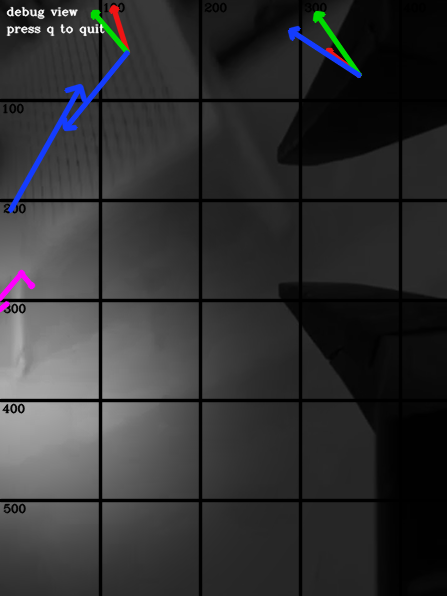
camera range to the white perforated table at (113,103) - 259 millimetres.
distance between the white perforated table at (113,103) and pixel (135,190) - 82 millimetres.
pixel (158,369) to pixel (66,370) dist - 106 millimetres.
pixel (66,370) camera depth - 388 millimetres.
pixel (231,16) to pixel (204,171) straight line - 1869 millimetres.
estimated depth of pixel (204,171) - 389 millimetres.
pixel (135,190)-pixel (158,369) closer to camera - Pixel (135,190).
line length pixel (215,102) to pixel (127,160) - 62 millimetres.
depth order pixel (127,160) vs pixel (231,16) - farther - Pixel (231,16).
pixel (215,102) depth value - 221 millimetres.
